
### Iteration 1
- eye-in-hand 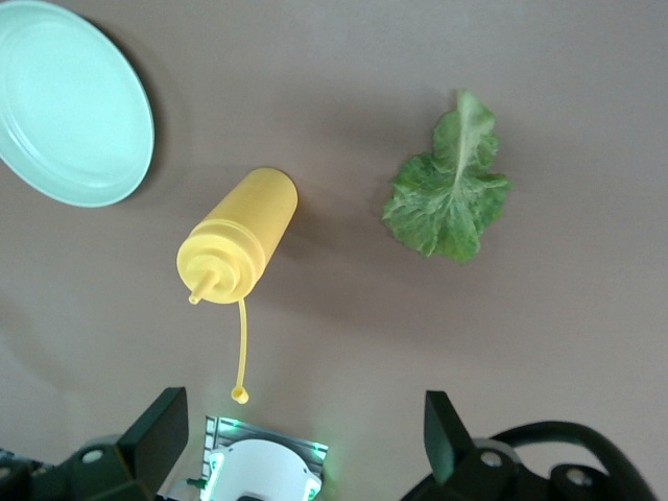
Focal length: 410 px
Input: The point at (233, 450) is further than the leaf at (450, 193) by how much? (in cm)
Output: about 22.6 centimeters
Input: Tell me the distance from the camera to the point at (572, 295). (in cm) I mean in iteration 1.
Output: about 44.9 centimeters

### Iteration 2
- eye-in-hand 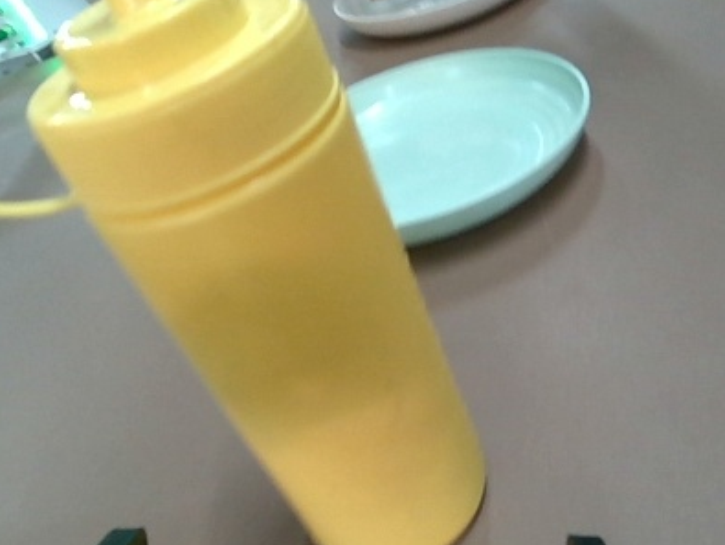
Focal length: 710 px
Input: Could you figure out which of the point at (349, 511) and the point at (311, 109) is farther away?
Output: the point at (349, 511)
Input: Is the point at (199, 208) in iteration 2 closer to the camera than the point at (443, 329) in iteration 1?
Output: yes
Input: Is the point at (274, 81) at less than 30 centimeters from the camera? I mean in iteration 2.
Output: yes
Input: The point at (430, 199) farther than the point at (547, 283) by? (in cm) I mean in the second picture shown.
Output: about 7.7 centimeters
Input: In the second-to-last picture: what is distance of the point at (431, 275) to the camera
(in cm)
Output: about 46.3 centimeters
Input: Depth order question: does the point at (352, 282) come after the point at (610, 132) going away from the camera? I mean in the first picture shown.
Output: yes
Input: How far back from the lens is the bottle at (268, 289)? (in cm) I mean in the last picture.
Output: about 15.1 centimeters
